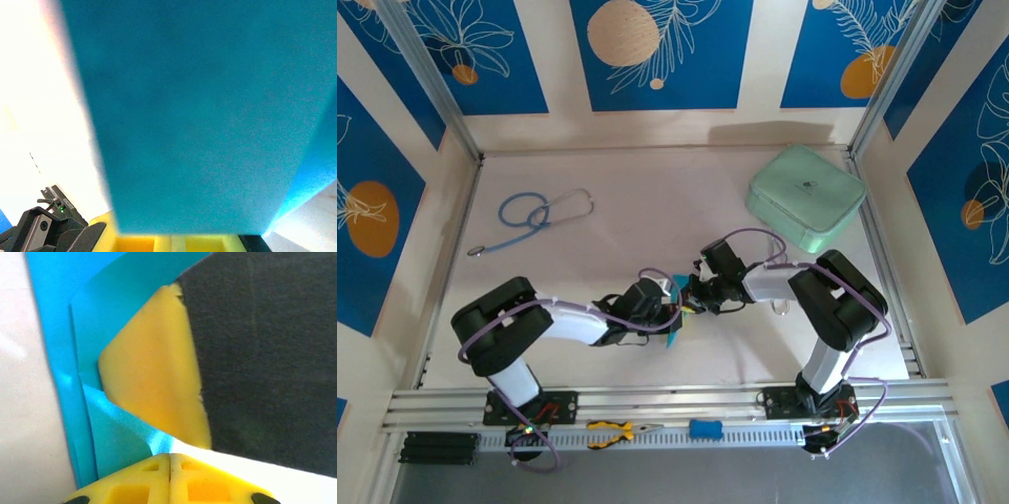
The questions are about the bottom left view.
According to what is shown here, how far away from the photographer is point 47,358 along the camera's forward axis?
0.072m

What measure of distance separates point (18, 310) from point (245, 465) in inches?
4.67

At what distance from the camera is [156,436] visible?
9.5 cm

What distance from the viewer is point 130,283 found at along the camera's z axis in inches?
3.40

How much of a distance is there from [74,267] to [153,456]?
2.52 inches

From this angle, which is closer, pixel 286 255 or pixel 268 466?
pixel 286 255

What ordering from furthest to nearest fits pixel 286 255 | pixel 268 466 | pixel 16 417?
1. pixel 268 466
2. pixel 16 417
3. pixel 286 255

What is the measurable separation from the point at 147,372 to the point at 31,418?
3.5 centimetres

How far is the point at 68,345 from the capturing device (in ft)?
0.243

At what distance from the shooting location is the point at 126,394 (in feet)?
0.230

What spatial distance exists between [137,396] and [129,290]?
0.040m

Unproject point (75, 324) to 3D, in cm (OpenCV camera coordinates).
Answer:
(-2.7, -1.6, 7.5)

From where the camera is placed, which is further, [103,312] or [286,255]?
[103,312]

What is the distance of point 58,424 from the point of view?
0.243 feet

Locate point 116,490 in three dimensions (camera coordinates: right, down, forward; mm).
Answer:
(-14, 30, 70)

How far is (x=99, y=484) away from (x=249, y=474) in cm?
9.0

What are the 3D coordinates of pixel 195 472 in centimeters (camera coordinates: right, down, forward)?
(0.8, 2.7, 7.6)

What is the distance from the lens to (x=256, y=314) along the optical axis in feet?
0.152

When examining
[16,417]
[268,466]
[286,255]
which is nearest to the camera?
[286,255]

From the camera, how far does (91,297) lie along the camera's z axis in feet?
0.255

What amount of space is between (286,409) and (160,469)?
4.5 cm

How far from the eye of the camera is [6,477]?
0.217ft
